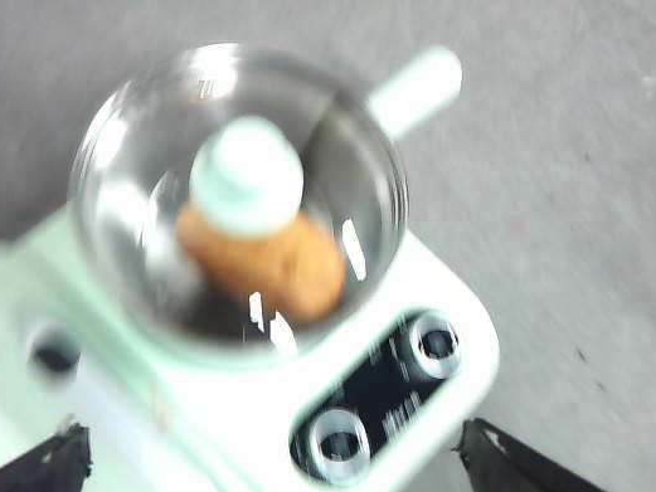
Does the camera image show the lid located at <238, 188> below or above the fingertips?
Above
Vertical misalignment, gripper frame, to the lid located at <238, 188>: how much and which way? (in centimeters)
3.3 centimeters up
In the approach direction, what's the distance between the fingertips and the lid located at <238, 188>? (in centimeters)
Roughly 13.0 centimeters
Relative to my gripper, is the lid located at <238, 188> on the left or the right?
Left
